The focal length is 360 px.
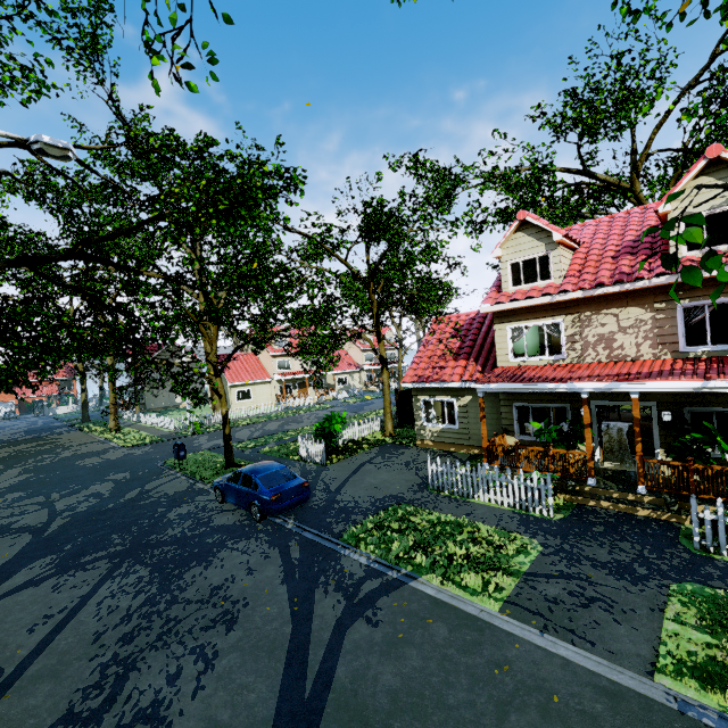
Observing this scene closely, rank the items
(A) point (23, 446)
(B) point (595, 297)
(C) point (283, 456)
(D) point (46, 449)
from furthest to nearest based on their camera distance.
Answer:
(A) point (23, 446) > (D) point (46, 449) > (C) point (283, 456) > (B) point (595, 297)

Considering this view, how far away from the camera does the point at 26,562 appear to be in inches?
404

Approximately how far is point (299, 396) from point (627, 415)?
3231cm

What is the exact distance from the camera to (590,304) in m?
12.1

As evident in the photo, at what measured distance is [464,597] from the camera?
23.9 ft

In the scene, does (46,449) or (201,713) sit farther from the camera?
(46,449)

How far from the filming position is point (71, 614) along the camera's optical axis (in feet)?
25.5

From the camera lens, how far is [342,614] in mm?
7051

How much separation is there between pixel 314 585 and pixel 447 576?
2.94 m

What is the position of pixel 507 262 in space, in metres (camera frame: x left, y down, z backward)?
(-5.48, -3.88, -13.88)

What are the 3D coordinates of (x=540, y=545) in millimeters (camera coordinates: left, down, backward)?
(-4222, 4330, -8688)

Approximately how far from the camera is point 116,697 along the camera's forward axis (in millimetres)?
5637

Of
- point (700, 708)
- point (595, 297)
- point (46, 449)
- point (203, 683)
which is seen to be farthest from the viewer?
point (46, 449)

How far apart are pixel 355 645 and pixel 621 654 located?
165 inches

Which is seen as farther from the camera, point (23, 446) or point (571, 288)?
point (23, 446)

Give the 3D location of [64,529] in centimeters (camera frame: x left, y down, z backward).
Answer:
(1018, 562, -1236)

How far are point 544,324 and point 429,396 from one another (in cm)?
652

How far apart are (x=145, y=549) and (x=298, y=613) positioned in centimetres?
591

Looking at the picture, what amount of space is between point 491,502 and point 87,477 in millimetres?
19980

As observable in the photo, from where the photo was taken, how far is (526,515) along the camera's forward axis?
1022cm

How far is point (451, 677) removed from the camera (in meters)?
5.50

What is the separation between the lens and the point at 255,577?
8570mm

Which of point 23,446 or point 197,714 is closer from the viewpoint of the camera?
point 197,714
